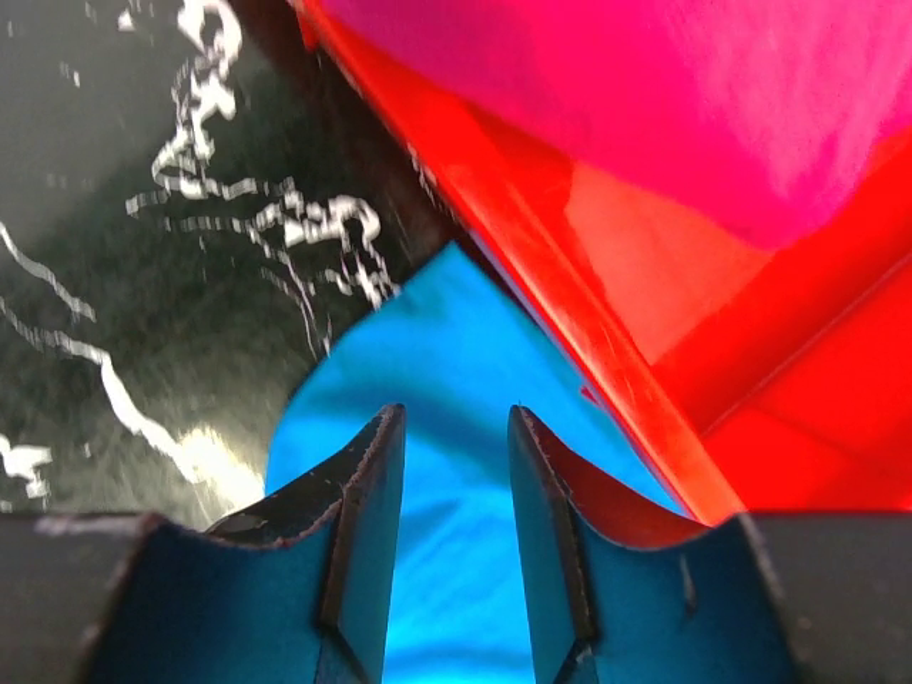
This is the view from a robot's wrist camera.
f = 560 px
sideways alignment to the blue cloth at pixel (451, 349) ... Left by 0.002m
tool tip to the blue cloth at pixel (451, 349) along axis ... 0.048m
